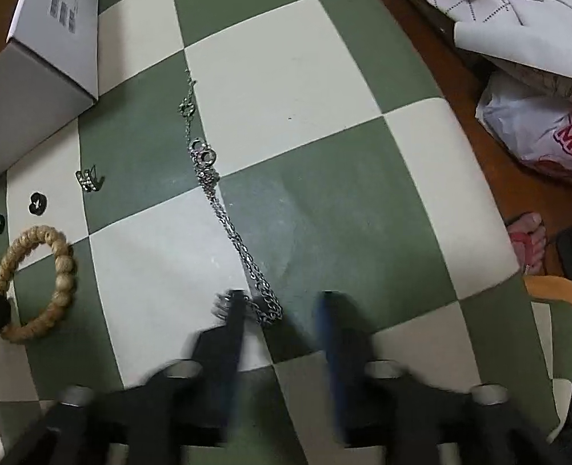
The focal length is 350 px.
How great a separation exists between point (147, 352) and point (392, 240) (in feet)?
0.375

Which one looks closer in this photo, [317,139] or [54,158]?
[317,139]

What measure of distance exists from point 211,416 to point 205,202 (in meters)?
0.098

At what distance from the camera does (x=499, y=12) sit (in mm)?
363

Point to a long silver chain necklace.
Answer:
[207, 180]

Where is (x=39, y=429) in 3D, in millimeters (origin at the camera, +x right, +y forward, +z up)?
(-50, 50, -41)

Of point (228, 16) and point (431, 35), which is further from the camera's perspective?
point (431, 35)

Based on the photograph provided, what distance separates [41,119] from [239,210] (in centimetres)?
13.4

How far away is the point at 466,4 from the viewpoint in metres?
0.399

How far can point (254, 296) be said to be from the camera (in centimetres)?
13.6

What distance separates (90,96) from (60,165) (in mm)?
43

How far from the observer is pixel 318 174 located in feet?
0.452

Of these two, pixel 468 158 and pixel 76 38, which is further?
pixel 76 38

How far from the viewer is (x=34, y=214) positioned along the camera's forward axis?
0.550 feet

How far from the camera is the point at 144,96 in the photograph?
0.535 ft

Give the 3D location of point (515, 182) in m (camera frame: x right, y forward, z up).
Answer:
(0.393, 0.506, 0.080)

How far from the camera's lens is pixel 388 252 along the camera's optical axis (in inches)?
5.05

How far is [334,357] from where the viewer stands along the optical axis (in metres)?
0.086
